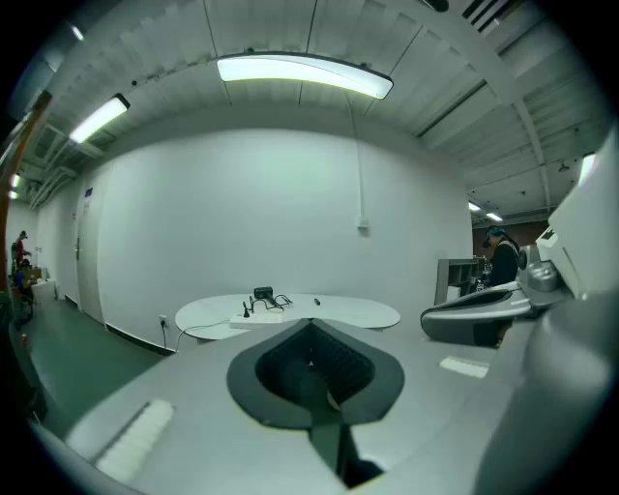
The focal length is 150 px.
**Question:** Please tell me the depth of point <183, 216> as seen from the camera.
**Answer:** approximately 0.904 metres

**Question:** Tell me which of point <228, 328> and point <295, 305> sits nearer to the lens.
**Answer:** point <228, 328>

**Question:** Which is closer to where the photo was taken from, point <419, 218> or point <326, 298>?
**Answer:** point <326, 298>

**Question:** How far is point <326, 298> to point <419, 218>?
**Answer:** approximately 1.131 metres

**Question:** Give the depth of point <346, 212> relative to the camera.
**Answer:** approximately 1.071 metres

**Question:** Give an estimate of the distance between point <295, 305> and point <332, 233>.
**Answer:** approximately 0.559 metres

